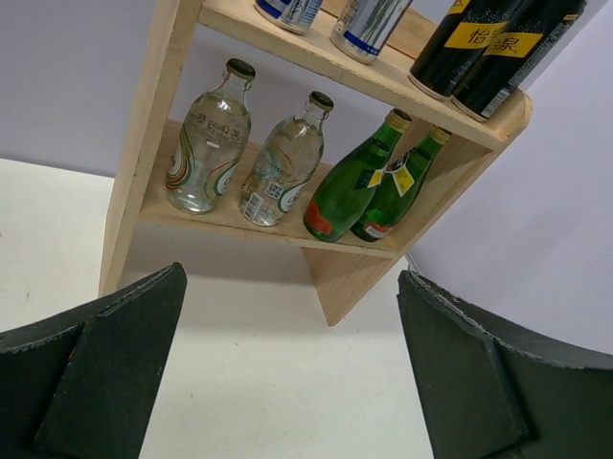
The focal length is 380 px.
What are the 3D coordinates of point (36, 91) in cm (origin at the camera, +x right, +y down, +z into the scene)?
(-40.0, -21.0, 55.3)

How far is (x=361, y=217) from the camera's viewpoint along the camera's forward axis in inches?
20.78

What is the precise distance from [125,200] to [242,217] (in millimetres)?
133

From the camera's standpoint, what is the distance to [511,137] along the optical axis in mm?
450

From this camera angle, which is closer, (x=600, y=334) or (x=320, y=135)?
(x=320, y=135)

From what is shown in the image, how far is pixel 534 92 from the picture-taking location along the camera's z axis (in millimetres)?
833

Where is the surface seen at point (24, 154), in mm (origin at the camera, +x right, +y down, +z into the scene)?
(-465, -129, 615)

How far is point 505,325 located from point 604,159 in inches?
32.69

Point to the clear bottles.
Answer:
(206,142)

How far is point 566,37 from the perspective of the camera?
0.77m

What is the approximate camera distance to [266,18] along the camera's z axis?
0.31 m

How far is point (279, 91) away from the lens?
0.67m

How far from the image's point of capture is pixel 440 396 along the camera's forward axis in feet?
0.34

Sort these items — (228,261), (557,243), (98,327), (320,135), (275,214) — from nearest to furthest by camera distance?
(98,327), (320,135), (275,214), (228,261), (557,243)

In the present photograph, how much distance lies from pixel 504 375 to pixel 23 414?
89mm

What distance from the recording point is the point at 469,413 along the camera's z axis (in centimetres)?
8.6

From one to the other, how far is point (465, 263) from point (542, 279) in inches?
7.18

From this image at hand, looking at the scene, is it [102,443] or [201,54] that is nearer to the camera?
[102,443]
